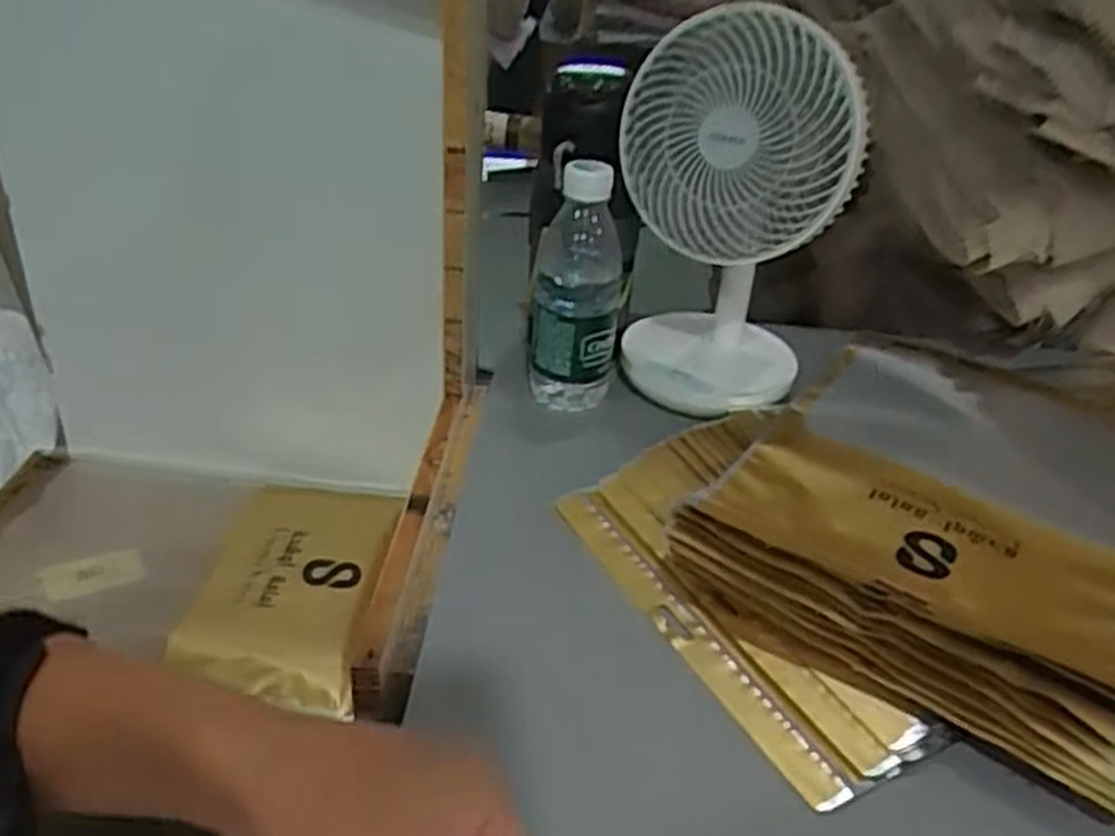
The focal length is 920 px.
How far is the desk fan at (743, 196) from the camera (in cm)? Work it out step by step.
Opposite edges: (745, 2), (743, 411)
Real size ≈ 28.7 cm
Size in pixels = √((745 − 743)² + (411 − 2)²) = 409 px
Distance = focal length × real size ÷ size in pixels = 920 × 28.7 ÷ 409 = 64.6 cm
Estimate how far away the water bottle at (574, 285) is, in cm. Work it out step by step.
Opposite edges: (584, 160), (568, 412)
Real size ≈ 17.9 cm
Size in pixels = √((584 − 568)² + (412 − 160)²) = 253 px
Distance = focal length × real size ÷ size in pixels = 920 × 17.9 ÷ 253 = 65.1 cm
